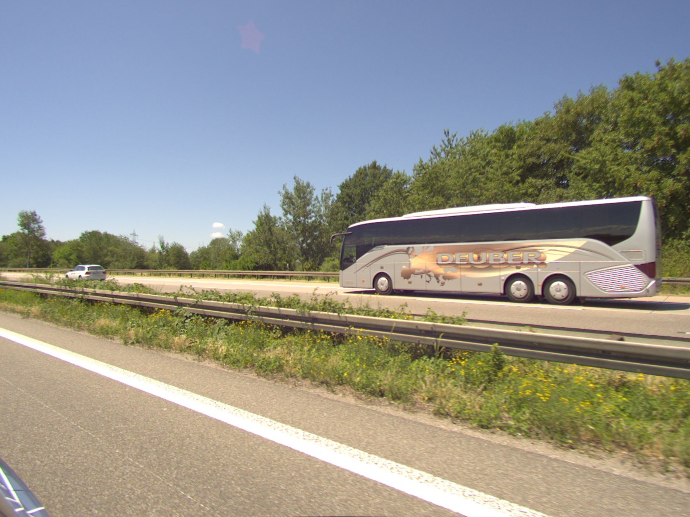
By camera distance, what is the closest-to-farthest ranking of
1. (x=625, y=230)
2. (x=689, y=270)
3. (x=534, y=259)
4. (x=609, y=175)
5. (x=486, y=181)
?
(x=689, y=270) < (x=625, y=230) < (x=534, y=259) < (x=609, y=175) < (x=486, y=181)

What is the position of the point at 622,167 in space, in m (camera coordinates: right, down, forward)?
(15.94, -5.06, 24.76)

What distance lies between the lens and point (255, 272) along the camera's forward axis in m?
42.6

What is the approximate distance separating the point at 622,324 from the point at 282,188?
3339 cm

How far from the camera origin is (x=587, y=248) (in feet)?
46.9

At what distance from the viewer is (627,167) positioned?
976 inches

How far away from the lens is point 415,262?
1852cm

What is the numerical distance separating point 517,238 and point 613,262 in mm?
3149

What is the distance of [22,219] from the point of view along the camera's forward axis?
7833cm

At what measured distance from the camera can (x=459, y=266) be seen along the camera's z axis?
56.4 feet

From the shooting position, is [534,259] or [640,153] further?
[640,153]

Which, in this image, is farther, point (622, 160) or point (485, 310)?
point (622, 160)

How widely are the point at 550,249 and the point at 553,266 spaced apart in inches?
23.8

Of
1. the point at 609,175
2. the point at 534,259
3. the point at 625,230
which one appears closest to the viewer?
the point at 625,230

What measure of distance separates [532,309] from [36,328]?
13517 millimetres

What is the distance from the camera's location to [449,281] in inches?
689

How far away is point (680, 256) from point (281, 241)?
34.1 meters

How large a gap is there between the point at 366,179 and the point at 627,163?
1775 inches

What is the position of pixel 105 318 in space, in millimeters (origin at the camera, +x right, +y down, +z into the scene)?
(-5990, 1459, 10746)

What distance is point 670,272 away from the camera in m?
12.9

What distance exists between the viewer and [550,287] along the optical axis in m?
15.1

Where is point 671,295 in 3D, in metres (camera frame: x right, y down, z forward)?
(9.76, 1.08, 12.93)

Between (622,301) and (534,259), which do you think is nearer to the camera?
(622,301)
